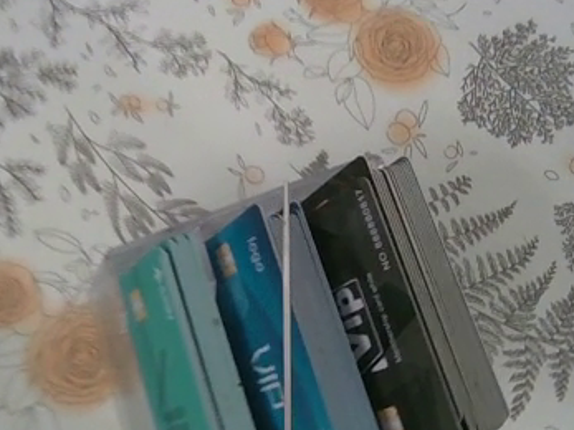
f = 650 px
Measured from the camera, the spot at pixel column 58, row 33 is 0.302 meters away.
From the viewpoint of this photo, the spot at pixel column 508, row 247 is 0.278 meters away.
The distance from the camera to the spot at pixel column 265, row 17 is 0.308 meters.
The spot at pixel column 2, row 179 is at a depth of 0.281 meters.
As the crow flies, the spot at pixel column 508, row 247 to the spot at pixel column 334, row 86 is 0.104 meters.
